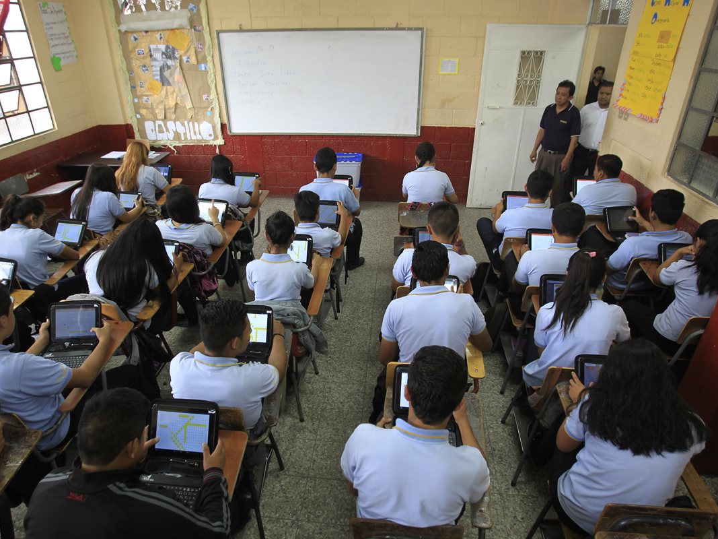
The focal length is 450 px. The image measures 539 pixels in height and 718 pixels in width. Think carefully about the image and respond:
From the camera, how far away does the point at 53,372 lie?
1875 mm

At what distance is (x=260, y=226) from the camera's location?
521 cm

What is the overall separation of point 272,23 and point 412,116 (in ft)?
6.73

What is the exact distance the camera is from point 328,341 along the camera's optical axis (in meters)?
3.55

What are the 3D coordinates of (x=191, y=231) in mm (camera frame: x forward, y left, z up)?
(3235, 1219, 276)

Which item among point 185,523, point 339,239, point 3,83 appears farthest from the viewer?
point 3,83

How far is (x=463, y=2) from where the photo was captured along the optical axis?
5.14 metres

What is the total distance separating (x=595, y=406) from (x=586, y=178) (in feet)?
11.3

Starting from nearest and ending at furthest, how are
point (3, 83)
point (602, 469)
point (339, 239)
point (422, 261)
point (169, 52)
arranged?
point (602, 469)
point (422, 261)
point (339, 239)
point (3, 83)
point (169, 52)

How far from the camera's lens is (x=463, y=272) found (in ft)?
9.16

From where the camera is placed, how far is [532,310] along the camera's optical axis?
290cm

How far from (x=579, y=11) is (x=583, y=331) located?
4.47 meters

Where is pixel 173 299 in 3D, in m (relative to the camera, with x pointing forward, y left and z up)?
(3.10, 1.30, -0.21)

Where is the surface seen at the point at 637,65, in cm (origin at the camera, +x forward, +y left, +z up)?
(424, -259, 190)

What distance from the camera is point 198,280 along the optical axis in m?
3.39

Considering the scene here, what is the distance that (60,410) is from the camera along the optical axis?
6.59 ft

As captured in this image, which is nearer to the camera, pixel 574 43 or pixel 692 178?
pixel 692 178

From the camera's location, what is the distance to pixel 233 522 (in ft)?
6.64

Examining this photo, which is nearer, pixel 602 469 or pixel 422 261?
pixel 602 469

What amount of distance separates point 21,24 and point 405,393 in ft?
19.4

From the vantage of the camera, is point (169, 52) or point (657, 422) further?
point (169, 52)

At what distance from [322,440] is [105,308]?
1452mm

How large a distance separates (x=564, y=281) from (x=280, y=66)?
472 centimetres
